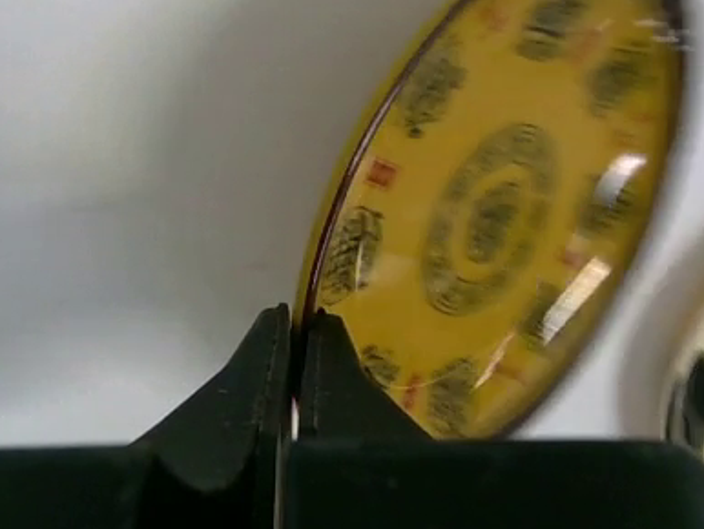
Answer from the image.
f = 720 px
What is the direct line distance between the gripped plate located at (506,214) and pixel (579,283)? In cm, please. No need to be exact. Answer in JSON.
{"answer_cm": 4}

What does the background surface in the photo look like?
It is a plain, smooth, whitish surface.

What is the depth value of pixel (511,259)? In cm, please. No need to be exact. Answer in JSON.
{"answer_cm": 21}

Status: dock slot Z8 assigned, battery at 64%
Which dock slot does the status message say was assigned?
The assigned dock slot is Z8.

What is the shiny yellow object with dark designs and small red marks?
It is a decorated plate or shallow dish.

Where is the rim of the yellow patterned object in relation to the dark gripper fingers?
Between the gripper fingers

